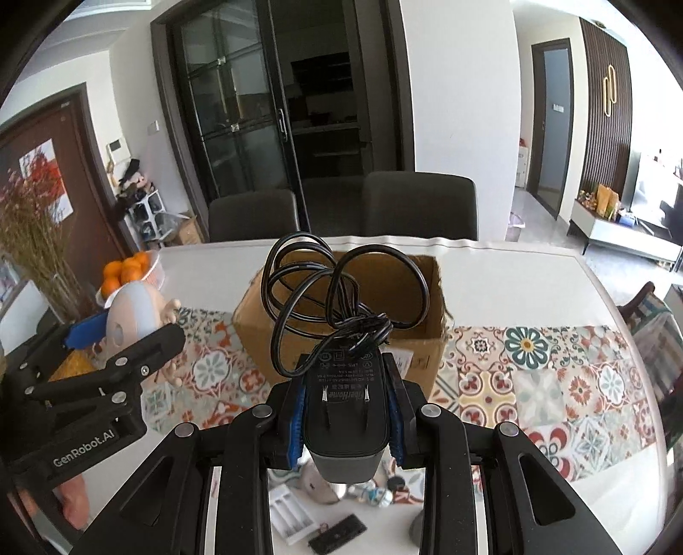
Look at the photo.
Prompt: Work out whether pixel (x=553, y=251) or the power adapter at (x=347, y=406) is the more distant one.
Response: pixel (x=553, y=251)

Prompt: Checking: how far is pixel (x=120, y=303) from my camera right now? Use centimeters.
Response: about 11.6 centimeters

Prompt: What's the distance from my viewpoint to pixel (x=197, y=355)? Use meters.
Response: about 0.441 meters

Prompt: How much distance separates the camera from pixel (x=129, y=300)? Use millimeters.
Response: about 117 millimeters

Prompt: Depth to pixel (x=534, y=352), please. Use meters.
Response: about 0.355 meters

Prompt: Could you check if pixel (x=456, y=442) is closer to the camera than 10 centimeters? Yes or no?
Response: yes

